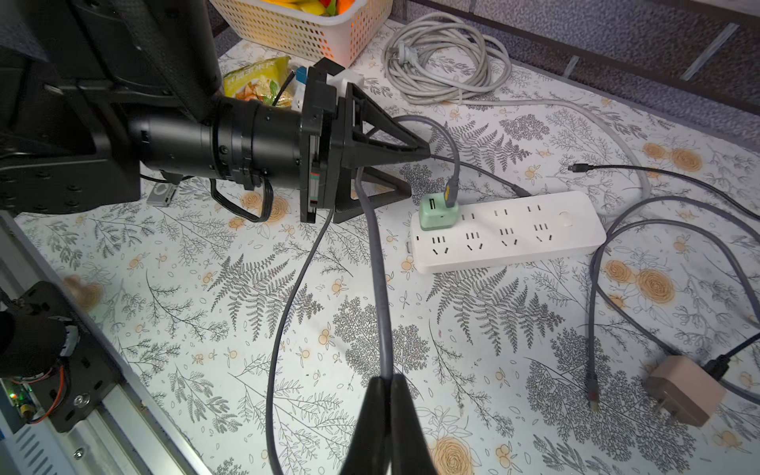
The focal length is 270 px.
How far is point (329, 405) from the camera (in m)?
0.292
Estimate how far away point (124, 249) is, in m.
0.387
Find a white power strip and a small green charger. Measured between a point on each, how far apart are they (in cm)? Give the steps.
White power strip: at (544, 226), depth ≈ 32.8 cm
Small green charger: at (436, 216), depth ≈ 31.1 cm
Difference across the image ≈ 13.7 cm
Depth difference = 32.8 − 31.1 = 1.7 cm
Total distance = √(difference across the image² + depth difference²) = √(13.7² + 1.7²) = 13.8 cm
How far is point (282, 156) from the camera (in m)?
0.194
